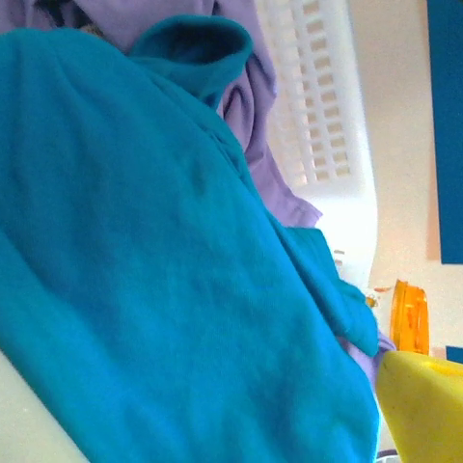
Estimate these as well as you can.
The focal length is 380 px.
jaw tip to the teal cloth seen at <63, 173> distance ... 0.060 m
